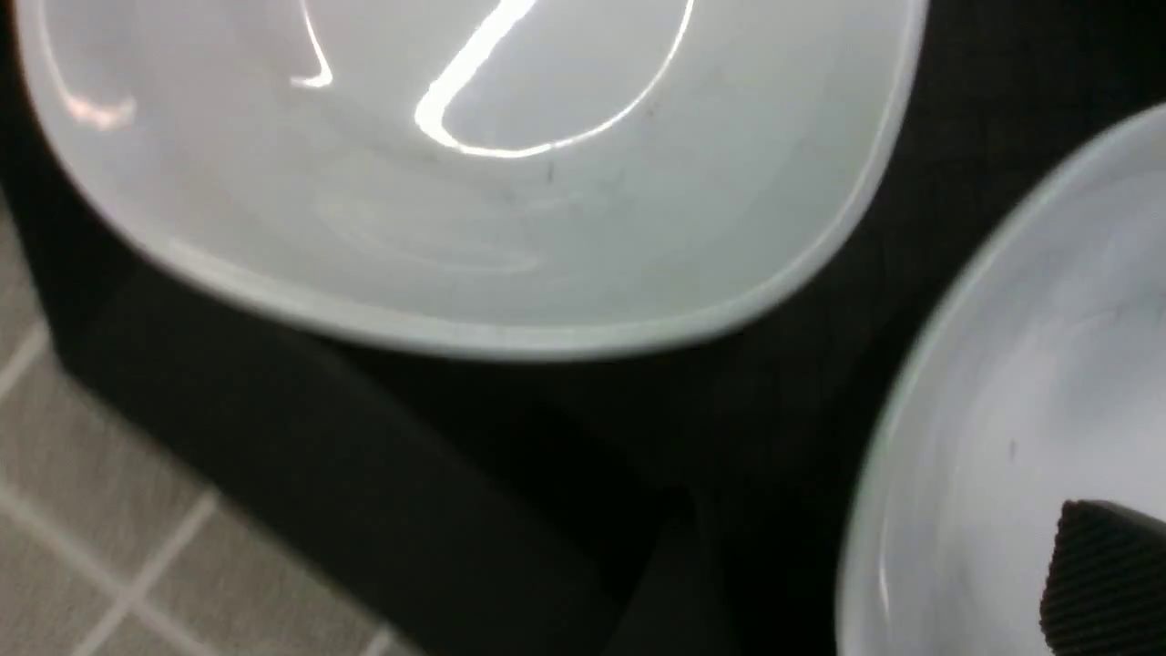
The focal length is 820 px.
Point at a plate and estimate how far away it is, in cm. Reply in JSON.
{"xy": [479, 179], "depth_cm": 13.4}
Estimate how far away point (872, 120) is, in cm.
11.9
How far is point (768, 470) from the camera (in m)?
0.148
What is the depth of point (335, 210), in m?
0.123
